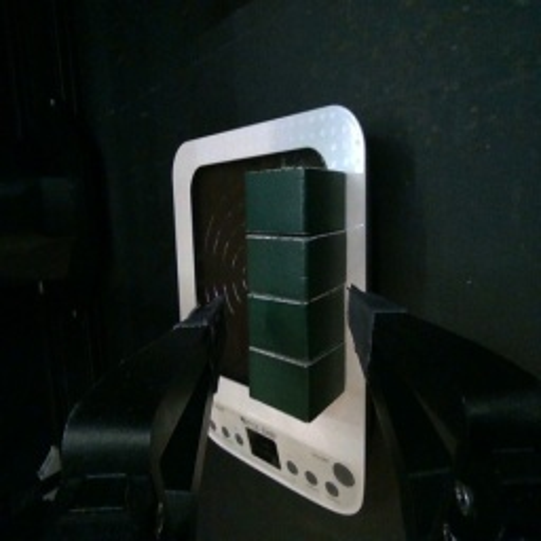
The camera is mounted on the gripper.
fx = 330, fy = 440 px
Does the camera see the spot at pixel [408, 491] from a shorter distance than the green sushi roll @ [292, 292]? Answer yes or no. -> yes
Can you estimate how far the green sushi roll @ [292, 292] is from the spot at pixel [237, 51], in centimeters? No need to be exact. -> They're about 14 centimeters apart.
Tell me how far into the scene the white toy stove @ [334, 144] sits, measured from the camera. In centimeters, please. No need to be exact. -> Approximately 15 centimeters.
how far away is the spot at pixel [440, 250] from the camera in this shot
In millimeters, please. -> 155 millimeters.
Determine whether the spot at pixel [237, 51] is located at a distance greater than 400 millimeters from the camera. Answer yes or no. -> no
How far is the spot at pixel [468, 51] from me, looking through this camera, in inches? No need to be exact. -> Depth: 6 inches.
